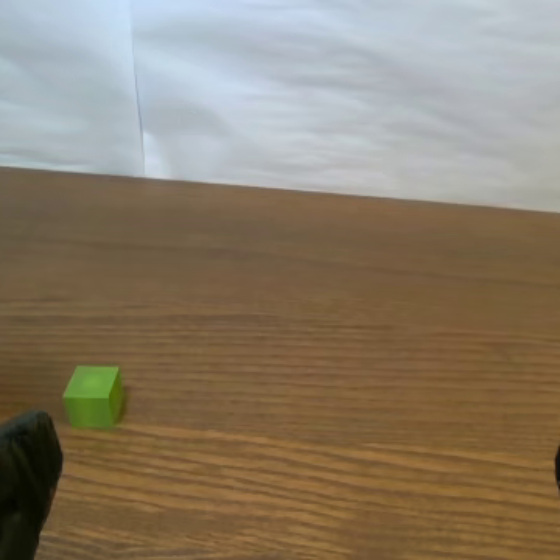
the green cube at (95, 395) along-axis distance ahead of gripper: 15.7 centimetres
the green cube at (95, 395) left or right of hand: left
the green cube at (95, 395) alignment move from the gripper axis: left: 12.7 centimetres; down: 12.5 centimetres
